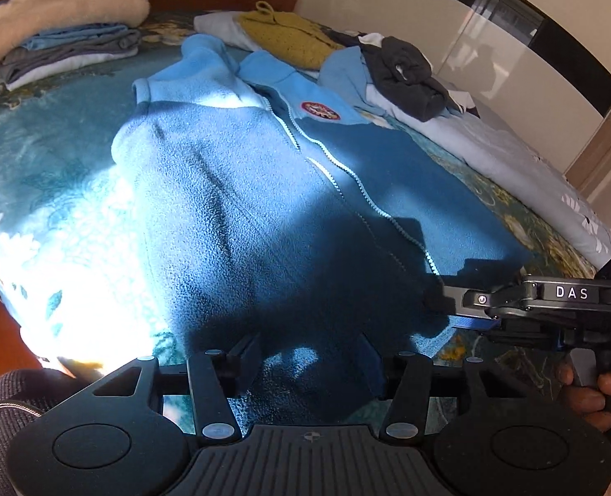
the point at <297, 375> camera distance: 150 mm
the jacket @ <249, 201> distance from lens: 216 mm
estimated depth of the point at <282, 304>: 174 mm
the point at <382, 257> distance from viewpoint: 227 mm
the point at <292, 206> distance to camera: 231 mm
